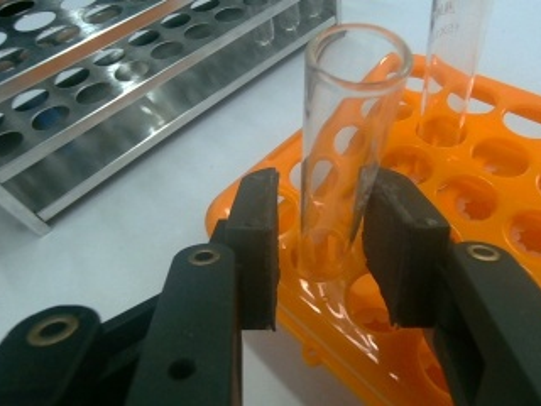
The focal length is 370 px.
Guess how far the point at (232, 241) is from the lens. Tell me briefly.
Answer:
In this image, the depth of the point at (232, 241) is roughly 77 millimeters.
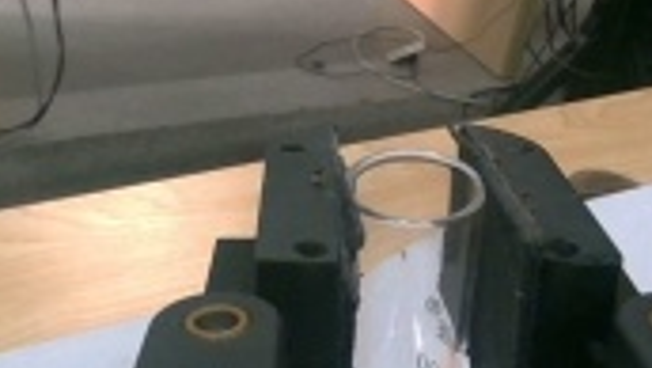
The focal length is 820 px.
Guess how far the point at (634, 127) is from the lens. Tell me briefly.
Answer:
In this image, the depth of the point at (634, 127) is roughly 499 millimeters.
